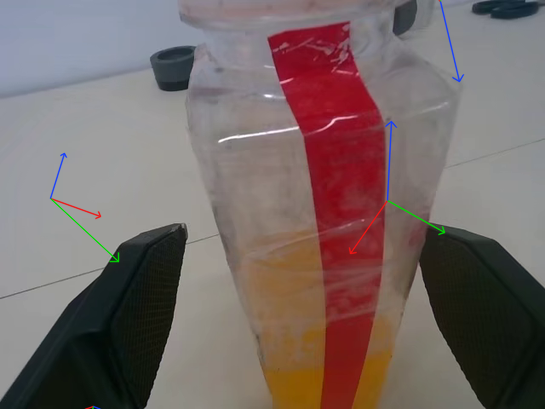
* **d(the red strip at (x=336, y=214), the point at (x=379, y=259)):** 1.4 cm.
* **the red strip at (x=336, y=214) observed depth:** 7.9 cm.
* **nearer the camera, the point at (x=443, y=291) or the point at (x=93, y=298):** The point at (x=93, y=298).
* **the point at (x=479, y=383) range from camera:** 7.0 cm.
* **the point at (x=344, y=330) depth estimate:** 7.4 cm.
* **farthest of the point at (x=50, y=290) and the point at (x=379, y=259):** The point at (x=50, y=290).
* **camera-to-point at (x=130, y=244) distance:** 7.7 cm.
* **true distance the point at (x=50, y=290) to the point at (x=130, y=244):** 16.5 cm.
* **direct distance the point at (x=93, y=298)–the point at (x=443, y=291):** 7.8 cm.
